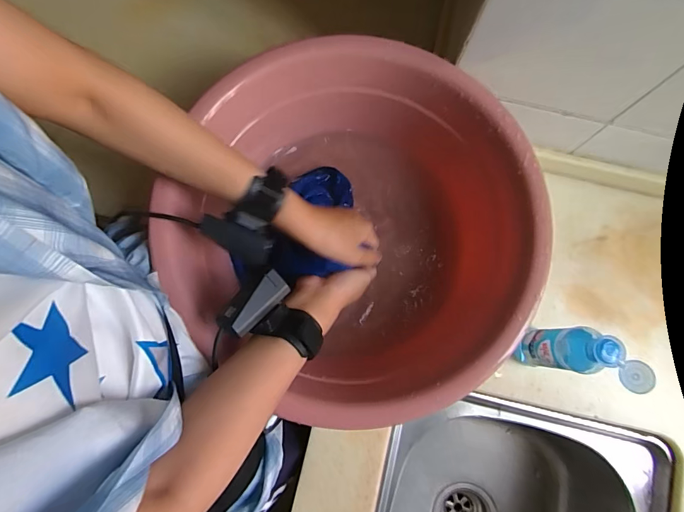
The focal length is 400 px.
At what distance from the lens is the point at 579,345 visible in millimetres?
439

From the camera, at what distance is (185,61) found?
671mm

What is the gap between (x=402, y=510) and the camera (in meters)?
0.72

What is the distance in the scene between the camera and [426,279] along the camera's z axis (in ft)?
1.72

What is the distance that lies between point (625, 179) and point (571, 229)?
0.340ft

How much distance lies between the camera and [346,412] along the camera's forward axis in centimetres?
37.6

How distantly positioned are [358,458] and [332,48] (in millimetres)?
504

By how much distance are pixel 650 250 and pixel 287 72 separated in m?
0.57

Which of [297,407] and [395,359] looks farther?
[395,359]

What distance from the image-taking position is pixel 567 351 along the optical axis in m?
0.45

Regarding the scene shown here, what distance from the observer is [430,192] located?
545 mm

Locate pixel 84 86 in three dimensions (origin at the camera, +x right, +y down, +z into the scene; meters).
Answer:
(-0.181, -0.120, 0.280)

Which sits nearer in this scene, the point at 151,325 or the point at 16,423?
the point at 16,423

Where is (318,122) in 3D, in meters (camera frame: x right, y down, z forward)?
(-0.032, -0.179, 0.530)

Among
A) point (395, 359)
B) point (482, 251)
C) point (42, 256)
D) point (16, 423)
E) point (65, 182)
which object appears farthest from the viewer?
point (482, 251)

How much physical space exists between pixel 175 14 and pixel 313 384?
630 millimetres

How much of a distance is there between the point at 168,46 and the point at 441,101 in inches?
18.82

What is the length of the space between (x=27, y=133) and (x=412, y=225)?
424 millimetres

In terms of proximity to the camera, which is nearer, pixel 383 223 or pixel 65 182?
pixel 65 182

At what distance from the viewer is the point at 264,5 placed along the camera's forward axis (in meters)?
0.66

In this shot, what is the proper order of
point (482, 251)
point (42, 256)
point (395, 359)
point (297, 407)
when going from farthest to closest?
1. point (482, 251)
2. point (395, 359)
3. point (297, 407)
4. point (42, 256)

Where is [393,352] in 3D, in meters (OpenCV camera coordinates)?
(0.062, 0.116, 0.479)

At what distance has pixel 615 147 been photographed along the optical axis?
1.736 feet
